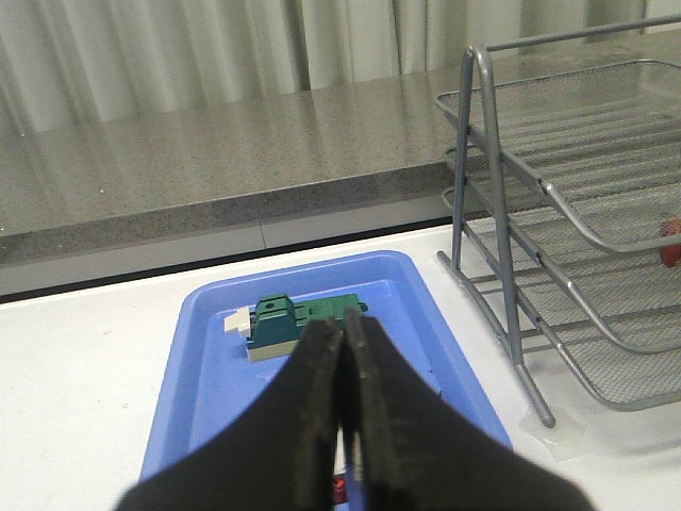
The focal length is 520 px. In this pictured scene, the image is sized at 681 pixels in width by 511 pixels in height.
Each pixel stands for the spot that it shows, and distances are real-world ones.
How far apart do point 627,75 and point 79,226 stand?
2.294 ft

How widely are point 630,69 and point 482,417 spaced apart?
1.526 ft

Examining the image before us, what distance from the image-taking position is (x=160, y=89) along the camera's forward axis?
3.952 ft

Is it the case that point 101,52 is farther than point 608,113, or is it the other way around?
point 101,52

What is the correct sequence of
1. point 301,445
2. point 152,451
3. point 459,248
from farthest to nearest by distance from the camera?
point 459,248
point 152,451
point 301,445

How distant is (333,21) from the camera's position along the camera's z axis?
1.193 m

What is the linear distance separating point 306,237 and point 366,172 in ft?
0.410

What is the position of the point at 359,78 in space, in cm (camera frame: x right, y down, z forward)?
(4.2, -36.4, 124.1)

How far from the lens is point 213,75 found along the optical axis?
3.985 feet

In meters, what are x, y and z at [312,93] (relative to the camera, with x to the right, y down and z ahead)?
(-0.067, -0.320, 1.206)

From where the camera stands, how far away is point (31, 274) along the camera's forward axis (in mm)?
700

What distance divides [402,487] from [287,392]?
1.09 inches

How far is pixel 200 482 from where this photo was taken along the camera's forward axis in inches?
2.42

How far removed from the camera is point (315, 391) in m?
0.084

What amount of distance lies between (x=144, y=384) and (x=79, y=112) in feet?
3.117

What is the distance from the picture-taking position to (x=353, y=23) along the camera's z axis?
118.1 cm

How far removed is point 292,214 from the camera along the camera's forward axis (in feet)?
2.326

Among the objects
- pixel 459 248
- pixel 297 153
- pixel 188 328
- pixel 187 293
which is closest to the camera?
pixel 188 328

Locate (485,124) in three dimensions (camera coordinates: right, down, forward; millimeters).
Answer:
(113, -85, 411)

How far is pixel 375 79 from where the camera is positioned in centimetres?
124.5

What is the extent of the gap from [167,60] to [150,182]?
0.510 m

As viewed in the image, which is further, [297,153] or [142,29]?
[142,29]

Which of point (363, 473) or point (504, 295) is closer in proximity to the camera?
point (363, 473)
